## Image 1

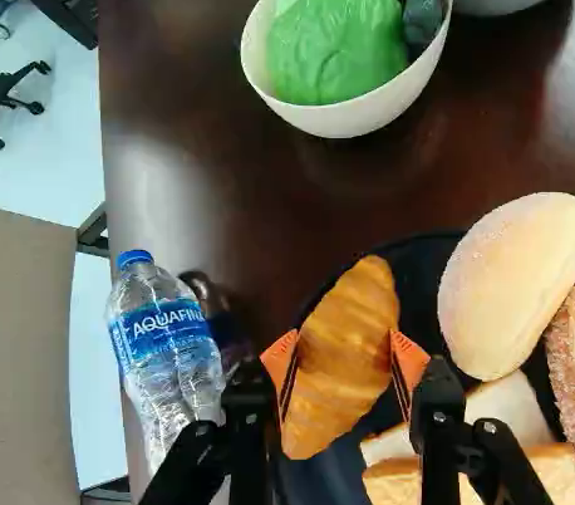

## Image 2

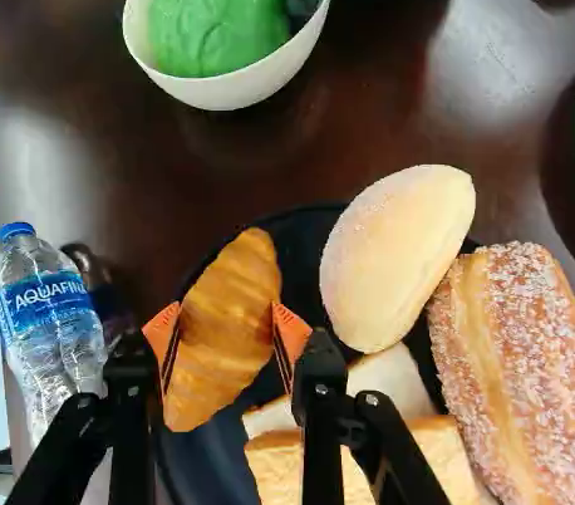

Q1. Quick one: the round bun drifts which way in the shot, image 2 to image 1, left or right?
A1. Right

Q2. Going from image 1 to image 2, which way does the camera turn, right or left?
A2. Right

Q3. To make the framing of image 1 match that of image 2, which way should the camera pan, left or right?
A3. Right

